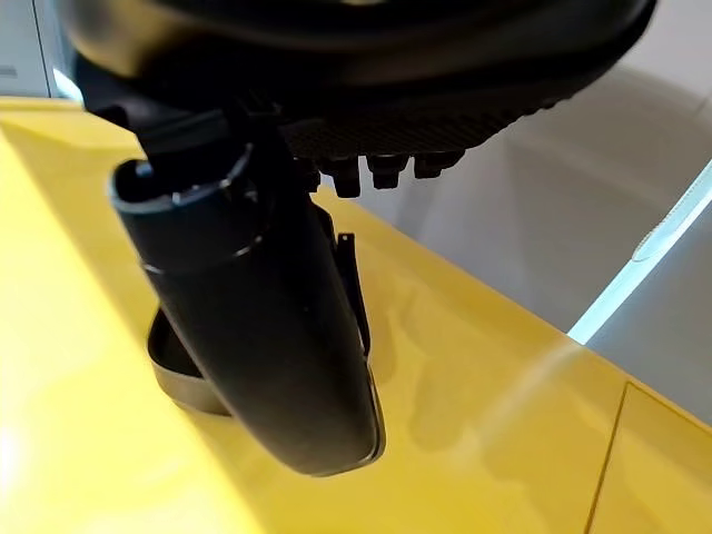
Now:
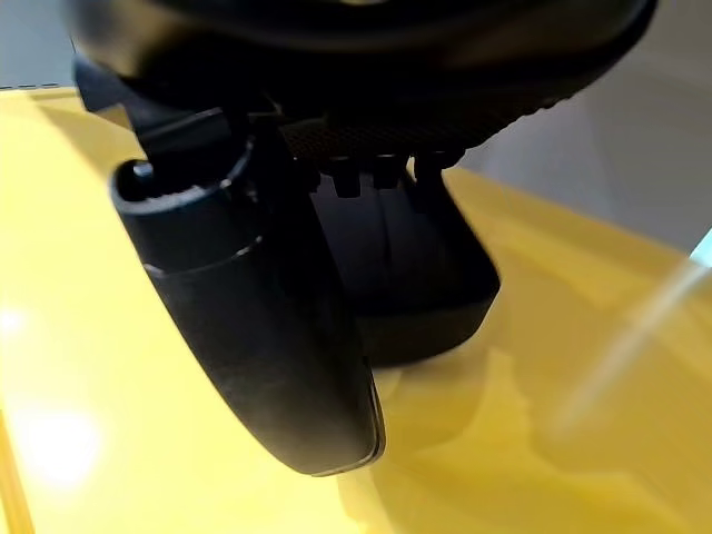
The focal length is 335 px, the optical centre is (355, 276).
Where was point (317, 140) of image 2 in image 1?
on the gripper
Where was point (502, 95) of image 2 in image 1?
on the gripper
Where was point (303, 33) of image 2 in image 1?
on the gripper
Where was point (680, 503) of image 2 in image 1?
out of view
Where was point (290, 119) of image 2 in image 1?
on the gripper
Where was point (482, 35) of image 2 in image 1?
on the gripper
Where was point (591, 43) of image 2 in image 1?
on the gripper
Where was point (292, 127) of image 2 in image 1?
on the gripper
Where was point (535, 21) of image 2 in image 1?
on the gripper
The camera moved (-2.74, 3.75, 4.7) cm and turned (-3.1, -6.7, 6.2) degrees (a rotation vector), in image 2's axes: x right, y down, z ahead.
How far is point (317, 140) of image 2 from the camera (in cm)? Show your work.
Match in image 1: it moves with the camera, so can't triangulate
Estimated depth: about 6.3 cm
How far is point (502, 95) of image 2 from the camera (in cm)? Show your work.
Match in image 1: it moves with the camera, so can't triangulate
Estimated depth: about 5.2 cm
